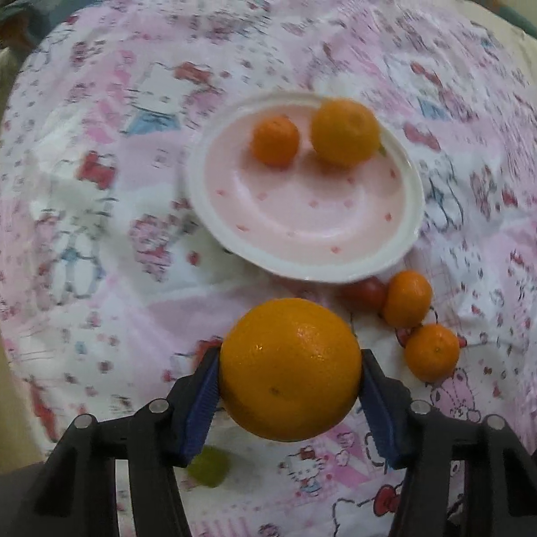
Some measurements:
> To reach the green fruit @ <210, 465>, which way would the red tomato @ <369, 292> need to slide across the image, right or left?
Left
> Which direction on screen, down or up, brings the red tomato @ <369, 292> to the bigger orange @ <344, 132>?
Up
> Which way along the image's horizontal axis does the red tomato @ <369, 292> need to go to meet the small mandarin? Reply with left or right.
Left
> The spot occupied by the bigger orange @ <344, 132> is where the green fruit @ <210, 465> needs to end up; what move in the camera's left/right, up/down and forward/back directions gets it there?
Right by 3.7 inches, up by 9.1 inches and forward by 2.0 inches
> If the green fruit @ <210, 465> stays put, which way does the pink plate @ <309, 208> go to reach it, right or left?
Left
> Moving the small mandarin toward the green fruit @ <210, 465>: up or down, as seen in the picture?
Down
